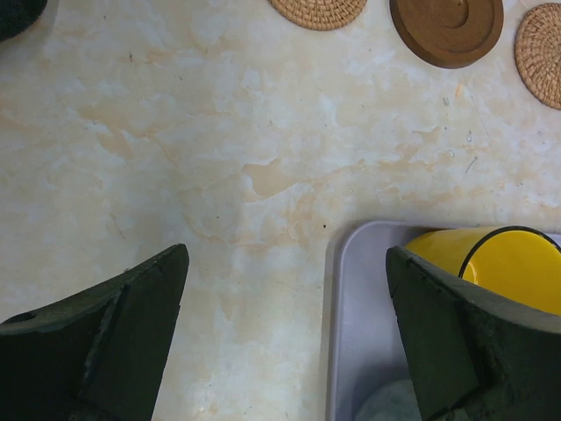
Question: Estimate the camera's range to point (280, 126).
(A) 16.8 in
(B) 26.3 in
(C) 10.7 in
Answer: (C)

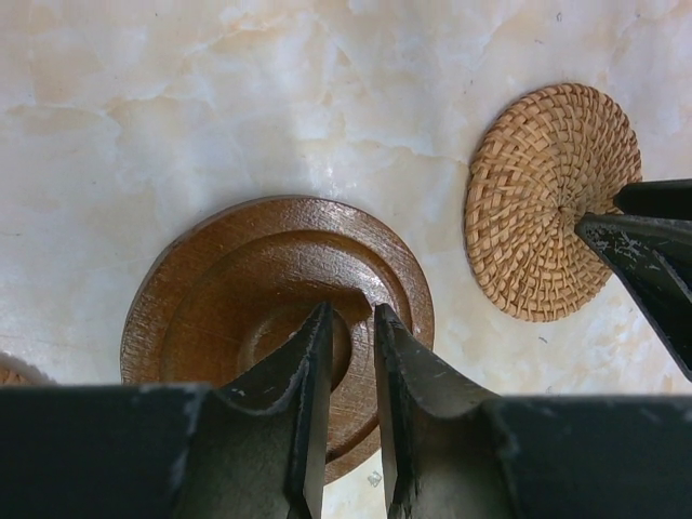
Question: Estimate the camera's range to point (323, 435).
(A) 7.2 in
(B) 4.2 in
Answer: (B)

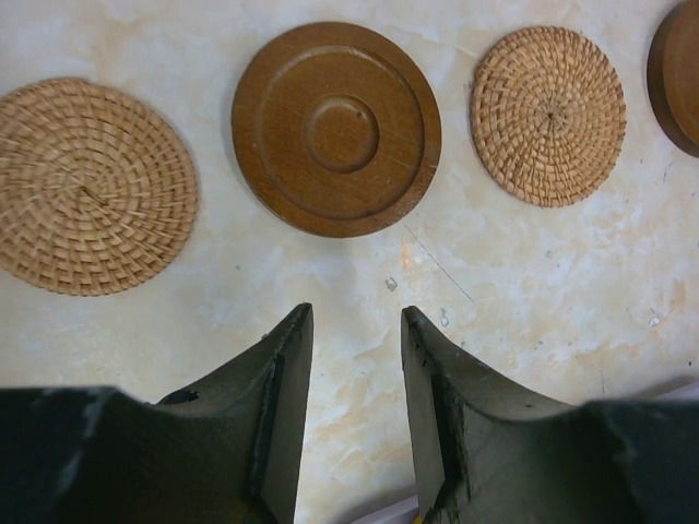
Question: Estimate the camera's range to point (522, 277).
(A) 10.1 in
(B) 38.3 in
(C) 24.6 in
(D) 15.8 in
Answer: (A)

